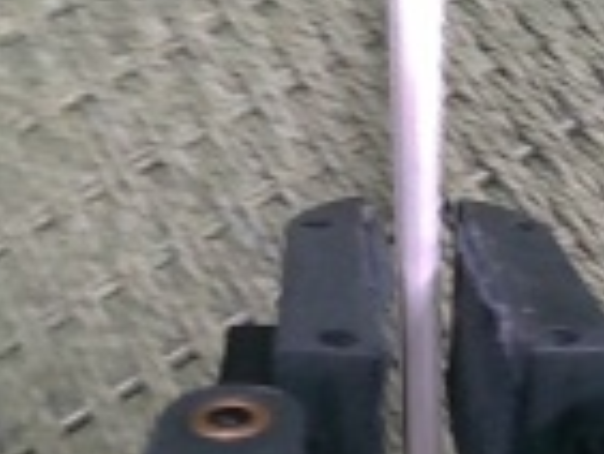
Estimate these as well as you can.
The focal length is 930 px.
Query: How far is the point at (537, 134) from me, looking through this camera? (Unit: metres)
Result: 0.215
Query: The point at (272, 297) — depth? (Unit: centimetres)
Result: 20.2
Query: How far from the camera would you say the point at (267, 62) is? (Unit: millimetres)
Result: 229
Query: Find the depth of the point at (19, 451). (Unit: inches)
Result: 7.6
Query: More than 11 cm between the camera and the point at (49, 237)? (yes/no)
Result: yes
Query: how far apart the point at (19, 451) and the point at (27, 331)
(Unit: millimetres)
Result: 26
